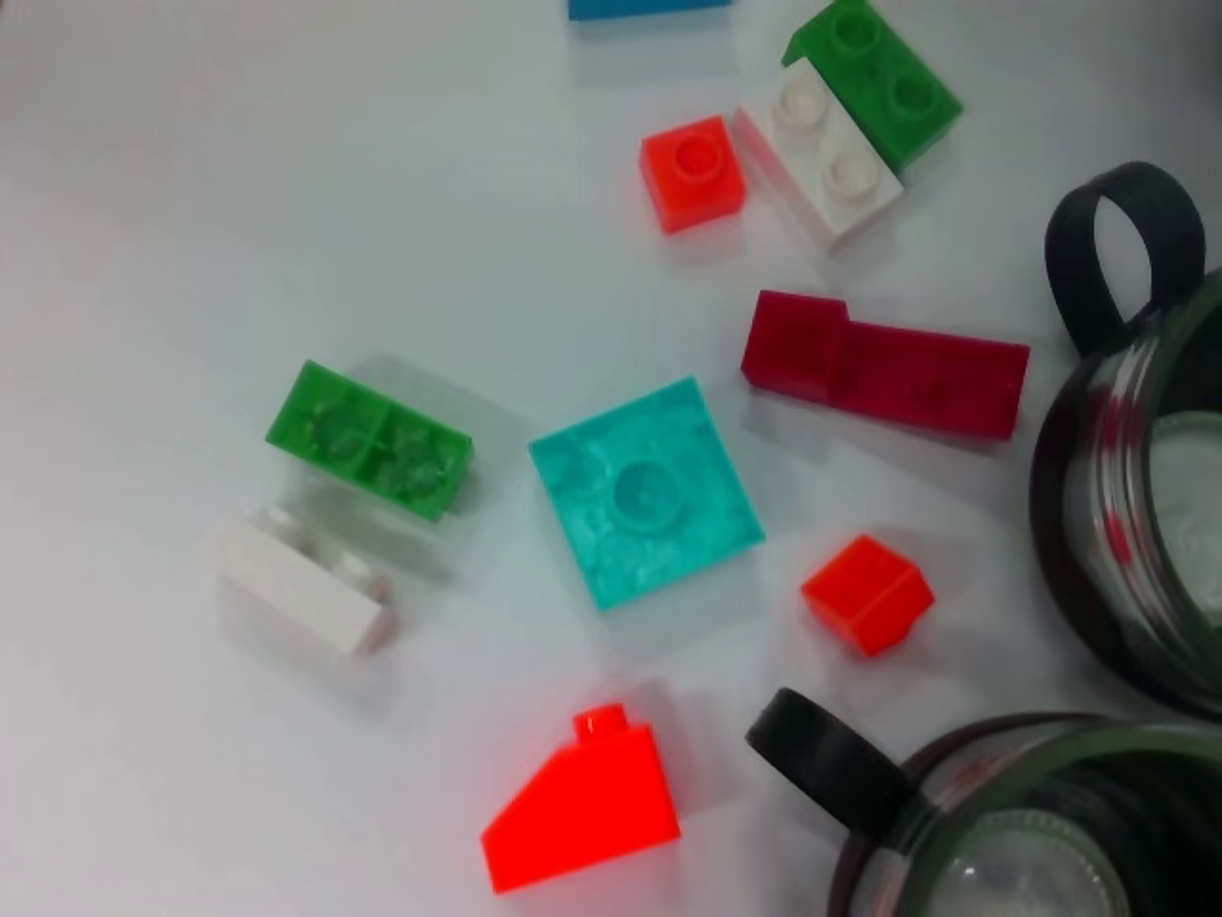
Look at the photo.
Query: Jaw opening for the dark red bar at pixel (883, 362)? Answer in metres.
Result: 0.017 metres
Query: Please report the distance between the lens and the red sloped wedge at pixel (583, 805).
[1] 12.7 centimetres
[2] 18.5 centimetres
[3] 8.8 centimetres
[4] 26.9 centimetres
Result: [2] 18.5 centimetres
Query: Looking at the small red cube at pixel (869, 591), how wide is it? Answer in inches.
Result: 0.7 inches
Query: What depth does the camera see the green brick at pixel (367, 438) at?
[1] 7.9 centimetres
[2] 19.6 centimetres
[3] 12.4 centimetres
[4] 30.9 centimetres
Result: [2] 19.6 centimetres
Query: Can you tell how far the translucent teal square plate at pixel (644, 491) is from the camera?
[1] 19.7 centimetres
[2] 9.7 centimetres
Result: [1] 19.7 centimetres
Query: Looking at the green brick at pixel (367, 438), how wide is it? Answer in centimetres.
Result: 1.6 centimetres
